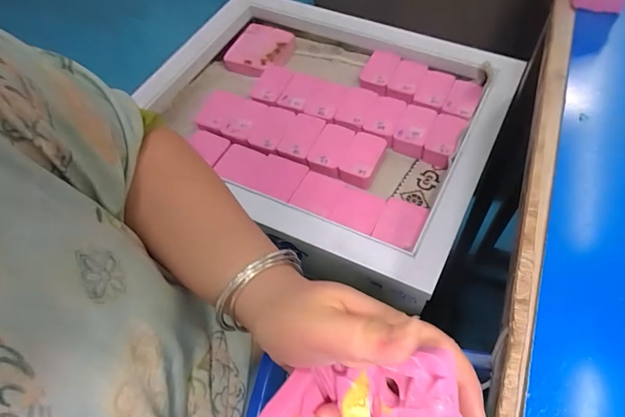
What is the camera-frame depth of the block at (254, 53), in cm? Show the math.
Edge pixels: (224, 54), (292, 54)
Real size across the view ≈ 11.5 cm
Size in the image = 292 - 224 = 68 px
Focal length ≈ 360 px
Distance = focal length × real size / size in the image = 360 × 11.5 / 68 = 60.9 cm
